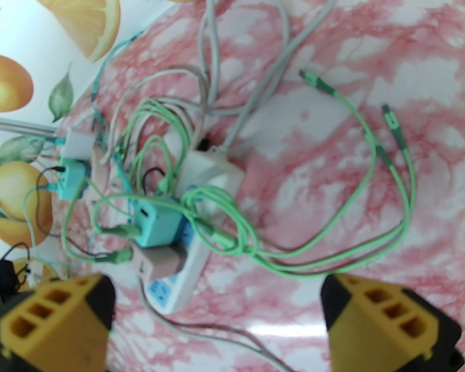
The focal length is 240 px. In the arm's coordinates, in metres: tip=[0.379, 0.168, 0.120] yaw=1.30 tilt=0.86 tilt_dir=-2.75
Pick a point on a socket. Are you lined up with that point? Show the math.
Socket: at (180, 287)
Spot straight below the gripper: (304, 252)
Error right in the picture ~ -0.117 m
Error up in the picture ~ -0.041 m
Picture right, in the arm's axes = (cos(yaw), sin(yaw)) = (cos(1.30), sin(1.30)) = (0.267, 0.964)
Picture up, in the arm's axes = (-sin(yaw), cos(yaw)) = (-0.964, 0.267)
Move = error right * picture right + error up * picture up = -0.117 * (0.267, 0.964) + (-0.041) * (-0.964, 0.267) = (0.008, -0.124) m
Goal = tip + move = (0.379, 0.168) + (0.008, -0.124) = (0.387, 0.044) m
Distance to move = sqrt(0.008**2 + (-0.124)**2) = 0.124 m
Lined up (within 0.02 m)? 0.124 >= 0.02, so no
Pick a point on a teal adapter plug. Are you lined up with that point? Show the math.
Teal adapter plug: at (156, 221)
Spot straight below the gripper: (304, 252)
Error right in the picture ~ -0.099 m
Error up in the picture ~ 0.028 m
Picture right, in the arm's axes = (cos(yaw), sin(yaw)) = (cos(1.30), sin(1.30)) = (0.267, 0.964)
Picture up, in the arm's axes = (-sin(yaw), cos(yaw)) = (-0.964, 0.267)
Move = error right * picture right + error up * picture up = -0.099 * (0.267, 0.964) + 0.028 * (-0.964, 0.267) = (-0.053, -0.088) m
Goal = tip + move = (0.379, 0.168) + (-0.053, -0.088) = (0.326, 0.080) m
Distance to move = sqrt((-0.053)**2 + (-0.088)**2) = 0.103 m
Lined up (within 0.02 m)? 0.103 >= 0.02, so no
